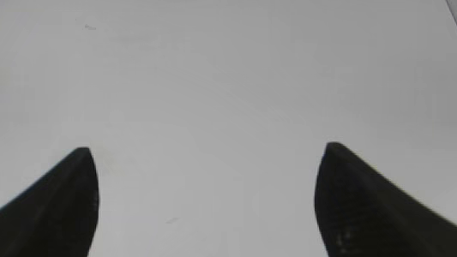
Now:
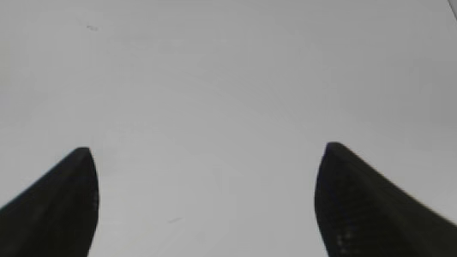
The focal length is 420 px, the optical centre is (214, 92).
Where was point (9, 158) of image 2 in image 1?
[8, 159]
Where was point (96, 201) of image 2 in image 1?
on the gripper
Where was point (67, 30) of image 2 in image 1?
[65, 30]
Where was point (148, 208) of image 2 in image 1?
[148, 208]
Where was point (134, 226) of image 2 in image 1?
[133, 226]
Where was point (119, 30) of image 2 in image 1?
[118, 30]
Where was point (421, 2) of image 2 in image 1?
[419, 2]
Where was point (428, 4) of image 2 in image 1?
[426, 5]
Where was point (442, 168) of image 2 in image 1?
[441, 168]
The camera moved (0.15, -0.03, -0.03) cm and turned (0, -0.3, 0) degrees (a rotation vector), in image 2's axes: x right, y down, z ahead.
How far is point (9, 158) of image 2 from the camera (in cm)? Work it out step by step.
In image 1: (8, 159)
Lens distortion: small
Corrected for the turn = (8, 159) rotated by (0, 0.3, 0) degrees = (11, 159)
Disparity in x = 11 − 9 = 2 px, too small to triangulate
Depth ≈ 34.2 cm
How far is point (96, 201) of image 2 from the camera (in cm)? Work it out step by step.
In image 1: it moves with the camera, so can't triangulate
Depth ≈ 11.9 cm
